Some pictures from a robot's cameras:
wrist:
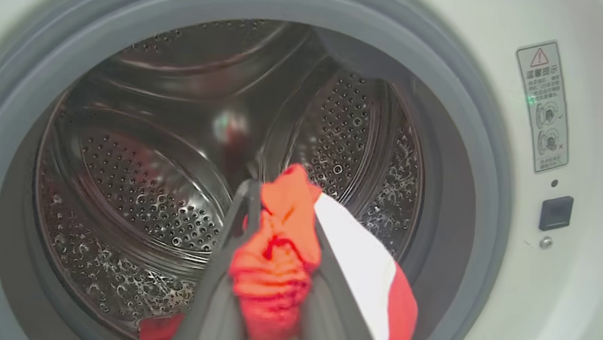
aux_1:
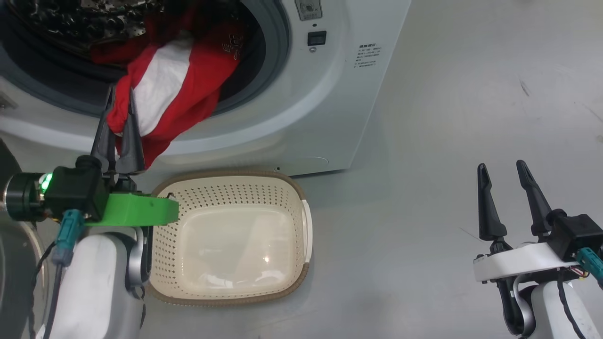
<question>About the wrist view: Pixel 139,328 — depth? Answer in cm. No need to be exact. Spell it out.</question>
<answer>thirty centimetres</answer>
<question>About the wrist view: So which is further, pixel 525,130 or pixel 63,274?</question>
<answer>pixel 63,274</answer>
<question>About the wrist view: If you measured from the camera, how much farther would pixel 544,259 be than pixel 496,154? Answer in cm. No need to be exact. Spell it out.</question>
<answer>four centimetres</answer>
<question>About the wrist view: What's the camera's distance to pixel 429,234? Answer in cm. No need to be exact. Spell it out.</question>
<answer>twenty-seven centimetres</answer>
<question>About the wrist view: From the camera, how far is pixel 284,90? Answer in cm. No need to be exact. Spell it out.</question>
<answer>fifty-one centimetres</answer>
